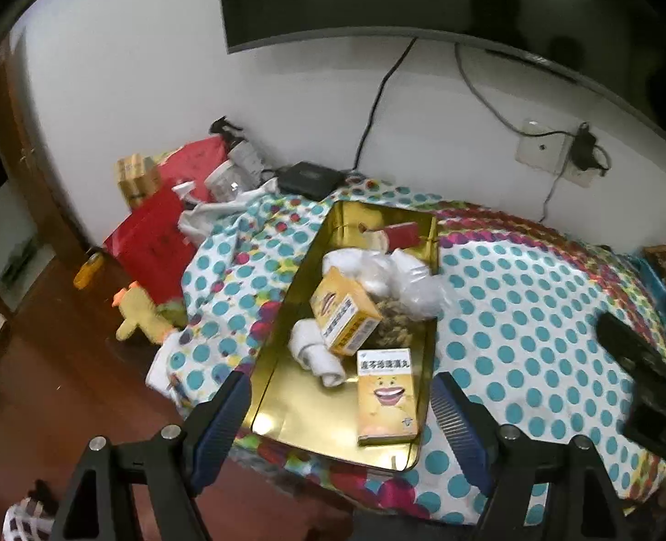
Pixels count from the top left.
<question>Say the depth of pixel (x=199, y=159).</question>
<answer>Depth: 549 mm.</answer>
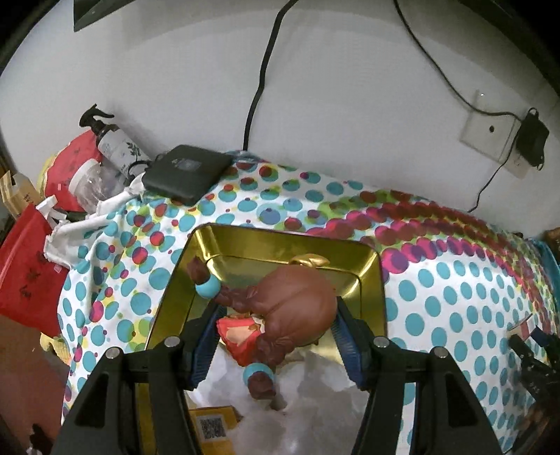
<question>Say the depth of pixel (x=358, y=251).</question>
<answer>Depth: 169 mm.</answer>
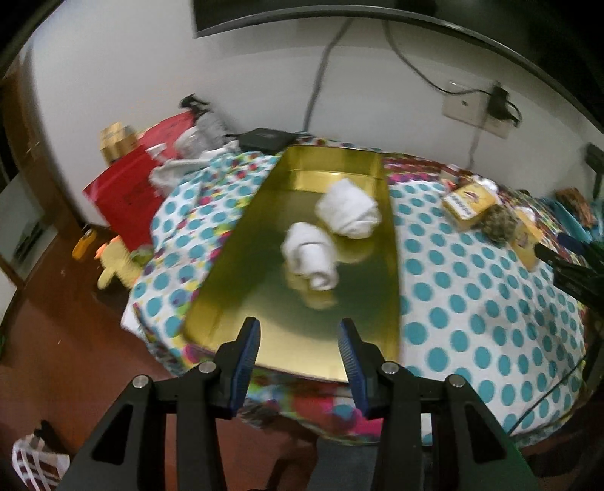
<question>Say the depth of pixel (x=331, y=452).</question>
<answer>Depth: 220 mm.</answer>
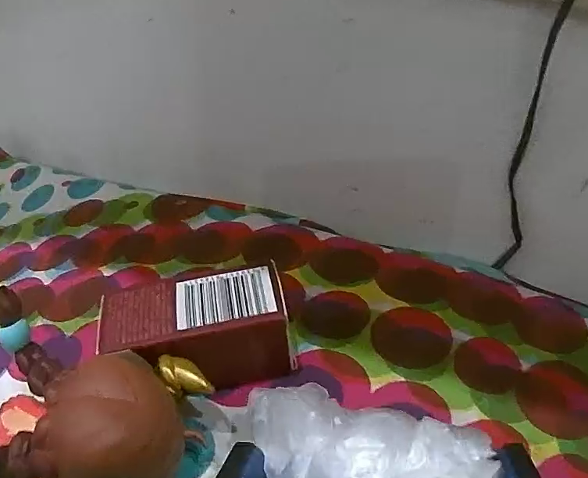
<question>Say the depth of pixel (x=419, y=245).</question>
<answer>Depth: 214 mm.</answer>
